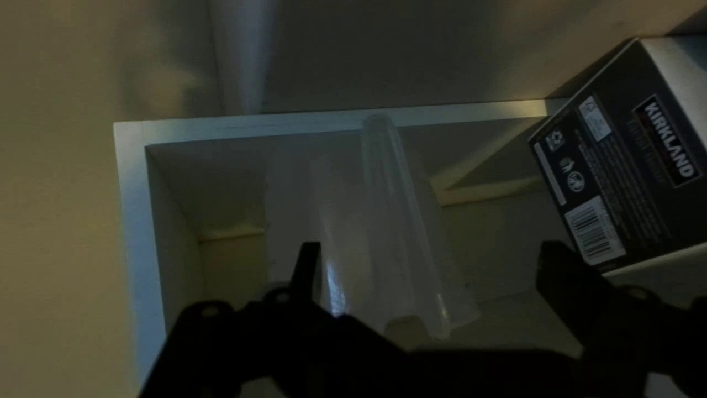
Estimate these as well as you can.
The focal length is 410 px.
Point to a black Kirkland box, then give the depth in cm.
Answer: (624, 148), 23.4 cm
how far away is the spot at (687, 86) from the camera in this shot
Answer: Around 20.7 cm.
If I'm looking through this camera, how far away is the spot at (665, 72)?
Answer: Around 20.8 cm.
